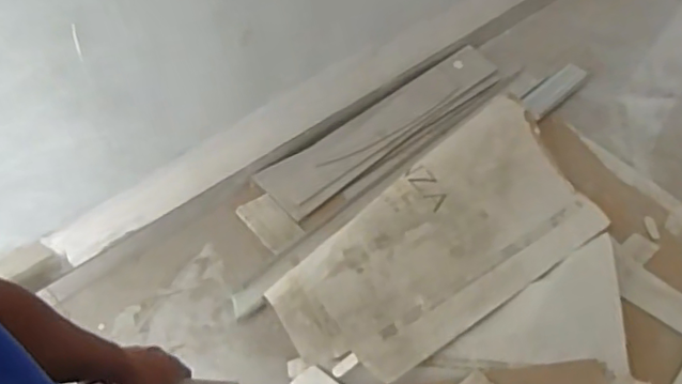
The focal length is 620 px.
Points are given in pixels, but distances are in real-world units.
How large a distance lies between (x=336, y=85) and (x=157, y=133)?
1.739 ft

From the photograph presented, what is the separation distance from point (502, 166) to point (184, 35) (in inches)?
34.71

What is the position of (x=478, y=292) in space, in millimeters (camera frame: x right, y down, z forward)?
(334, 246, 1529)

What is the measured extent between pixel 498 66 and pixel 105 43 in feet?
4.28

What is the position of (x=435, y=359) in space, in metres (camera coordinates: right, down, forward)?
(0.220, 0.392, 1.445)

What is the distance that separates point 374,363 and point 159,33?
84.0 cm

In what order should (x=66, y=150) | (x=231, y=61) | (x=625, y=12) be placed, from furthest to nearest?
(x=625, y=12)
(x=231, y=61)
(x=66, y=150)

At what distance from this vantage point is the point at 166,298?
5.193 feet

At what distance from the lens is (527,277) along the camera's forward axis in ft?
5.14

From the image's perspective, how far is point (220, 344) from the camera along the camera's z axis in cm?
150.8

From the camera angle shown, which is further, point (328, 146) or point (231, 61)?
point (328, 146)

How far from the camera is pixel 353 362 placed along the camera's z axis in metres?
1.40

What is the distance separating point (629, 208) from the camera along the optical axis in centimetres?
179.5

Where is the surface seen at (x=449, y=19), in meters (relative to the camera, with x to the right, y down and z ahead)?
(0.311, -0.496, 1.857)

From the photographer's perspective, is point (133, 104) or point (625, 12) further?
point (625, 12)

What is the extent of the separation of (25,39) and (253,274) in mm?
823

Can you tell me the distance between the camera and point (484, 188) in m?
1.62

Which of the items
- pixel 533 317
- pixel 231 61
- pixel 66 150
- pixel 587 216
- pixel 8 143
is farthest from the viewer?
pixel 587 216

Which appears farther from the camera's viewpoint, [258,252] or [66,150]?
[258,252]

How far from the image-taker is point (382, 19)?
1634 millimetres

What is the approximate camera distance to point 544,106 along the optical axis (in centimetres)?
193.9

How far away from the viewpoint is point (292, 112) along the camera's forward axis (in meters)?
1.64

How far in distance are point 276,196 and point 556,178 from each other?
0.77 m
